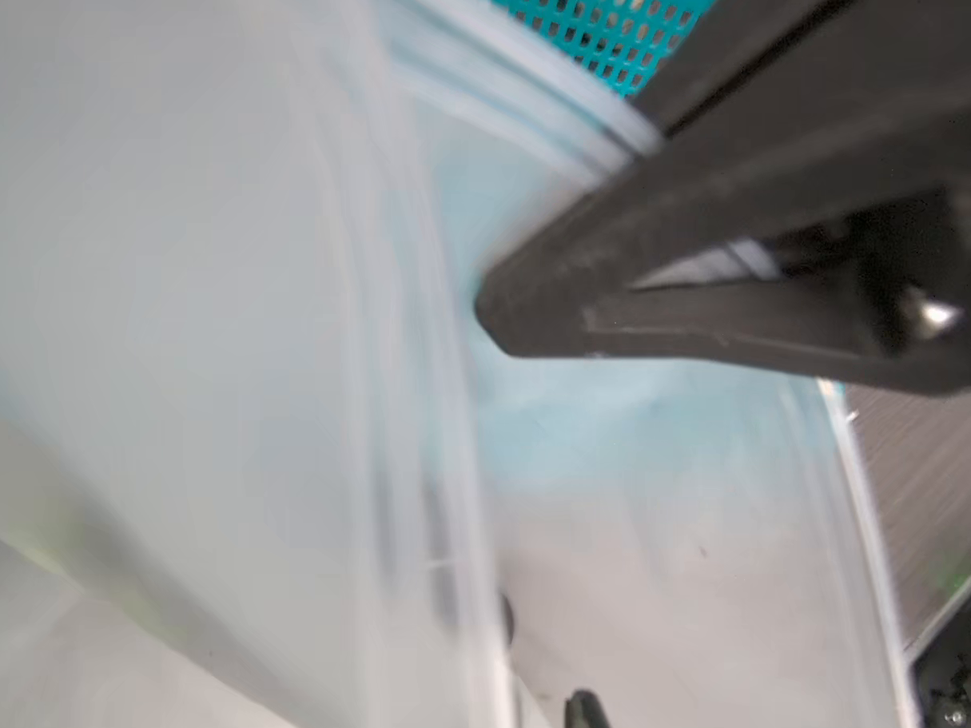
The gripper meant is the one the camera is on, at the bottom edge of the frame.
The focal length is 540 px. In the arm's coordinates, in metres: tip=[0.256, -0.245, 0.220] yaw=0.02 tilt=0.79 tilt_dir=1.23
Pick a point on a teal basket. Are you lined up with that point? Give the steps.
Teal basket: pixel (618, 11)
Where the gripper would land if lowered vertically: (404, 622)
Offset right in the image: about 0.090 m
Offset up in the image: about 0.315 m
Image right, in the arm's axes = (cos(yaw), sin(yaw)) = (cos(0.02), sin(0.02)) = (1.000, 0.020)
Image up, in the arm's axes = (-sin(yaw), cos(yaw)) = (-0.020, 1.000)
Move = offset right * image right + offset up * image up = 0.090 * (1.000, 0.020) + 0.315 * (-0.020, 1.000) = (0.084, 0.317) m
Goal = tip + move = (0.256, -0.245) + (0.084, 0.317) = (0.340, 0.072) m
Length of the move = sqrt(0.084^2 + 0.317^2) = 0.328 m
Lined up (within 0.02 m)? 0.328 >= 0.02, so no
